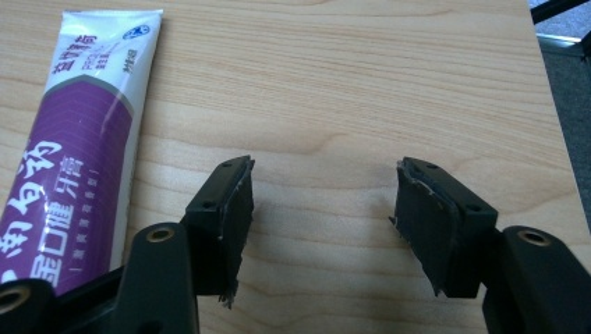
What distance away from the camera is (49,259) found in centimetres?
7.4

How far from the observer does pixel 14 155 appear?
0.398ft

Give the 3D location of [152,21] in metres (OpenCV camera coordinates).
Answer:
(-0.071, -0.073, 0.150)

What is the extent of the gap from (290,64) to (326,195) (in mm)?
71

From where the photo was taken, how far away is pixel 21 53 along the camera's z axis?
151mm

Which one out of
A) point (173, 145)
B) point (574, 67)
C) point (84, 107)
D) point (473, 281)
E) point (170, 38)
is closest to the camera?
point (473, 281)

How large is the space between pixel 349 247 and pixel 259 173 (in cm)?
4.3

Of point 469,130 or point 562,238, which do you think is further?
point 469,130

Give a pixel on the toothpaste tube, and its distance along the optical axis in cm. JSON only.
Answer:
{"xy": [73, 160], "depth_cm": 9.0}

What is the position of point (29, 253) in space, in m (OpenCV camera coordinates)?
(-0.065, 0.021, 0.073)

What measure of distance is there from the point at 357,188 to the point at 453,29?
11.1cm

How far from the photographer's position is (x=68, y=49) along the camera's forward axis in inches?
5.09

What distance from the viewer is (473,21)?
16.2cm

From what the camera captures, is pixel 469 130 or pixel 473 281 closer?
pixel 473 281

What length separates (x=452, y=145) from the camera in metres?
0.123

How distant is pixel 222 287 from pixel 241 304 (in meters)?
0.028

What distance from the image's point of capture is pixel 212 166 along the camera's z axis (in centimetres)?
11.9

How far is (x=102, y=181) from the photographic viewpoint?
9.3cm
